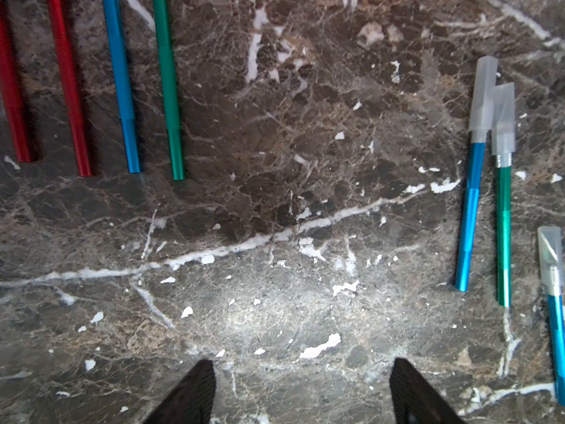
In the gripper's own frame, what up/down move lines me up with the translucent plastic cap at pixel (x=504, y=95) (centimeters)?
You'd move 8.2 cm up.

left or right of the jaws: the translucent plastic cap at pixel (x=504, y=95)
I'm going with right.

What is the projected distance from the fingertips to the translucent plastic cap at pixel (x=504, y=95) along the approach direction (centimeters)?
That'd be 11.7 cm.

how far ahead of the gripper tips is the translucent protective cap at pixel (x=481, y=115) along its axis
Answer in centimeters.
Around 11.2 cm forward.

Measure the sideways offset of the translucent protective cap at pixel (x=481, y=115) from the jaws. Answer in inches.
About 4.5 in right.

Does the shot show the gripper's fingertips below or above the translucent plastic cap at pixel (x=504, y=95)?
In the shot, the gripper's fingertips are below the translucent plastic cap at pixel (x=504, y=95).

